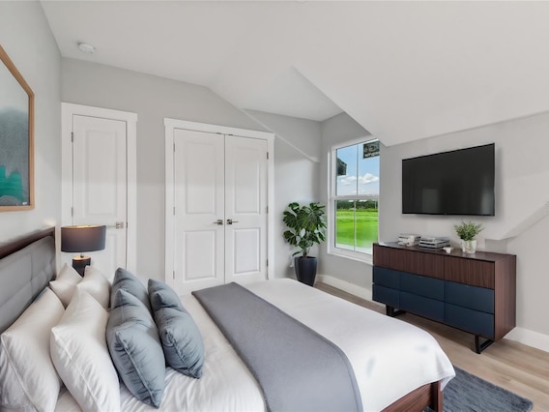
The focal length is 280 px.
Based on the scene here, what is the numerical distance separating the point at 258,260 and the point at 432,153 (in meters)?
2.63

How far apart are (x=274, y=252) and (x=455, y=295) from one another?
2.41 m

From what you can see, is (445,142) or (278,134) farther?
(278,134)

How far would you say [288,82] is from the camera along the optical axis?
329 cm

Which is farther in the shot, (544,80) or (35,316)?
(544,80)

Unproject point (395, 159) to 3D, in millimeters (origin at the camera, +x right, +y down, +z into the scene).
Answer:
(1495, -579, 3515)

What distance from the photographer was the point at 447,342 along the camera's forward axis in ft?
8.54

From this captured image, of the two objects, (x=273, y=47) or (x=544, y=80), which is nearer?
(x=544, y=80)

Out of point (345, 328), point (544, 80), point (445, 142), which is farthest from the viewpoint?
point (445, 142)

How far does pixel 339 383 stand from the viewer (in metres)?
1.25

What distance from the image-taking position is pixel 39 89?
2.04m

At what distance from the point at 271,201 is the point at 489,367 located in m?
2.98

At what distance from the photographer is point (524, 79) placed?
2.15m

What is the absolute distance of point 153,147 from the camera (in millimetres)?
3415

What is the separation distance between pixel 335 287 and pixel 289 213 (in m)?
1.34

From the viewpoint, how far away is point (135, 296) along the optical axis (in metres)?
1.62

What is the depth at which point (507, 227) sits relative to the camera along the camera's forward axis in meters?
2.54

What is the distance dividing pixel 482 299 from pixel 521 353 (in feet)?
1.90

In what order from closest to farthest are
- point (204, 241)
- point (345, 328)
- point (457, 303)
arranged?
1. point (345, 328)
2. point (457, 303)
3. point (204, 241)

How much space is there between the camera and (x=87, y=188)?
10.1 ft

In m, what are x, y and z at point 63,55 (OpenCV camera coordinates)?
(-2.22, -1.58, 2.94)

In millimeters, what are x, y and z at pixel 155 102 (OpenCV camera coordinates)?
(-1455, -1267, 3433)

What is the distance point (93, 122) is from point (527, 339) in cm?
474
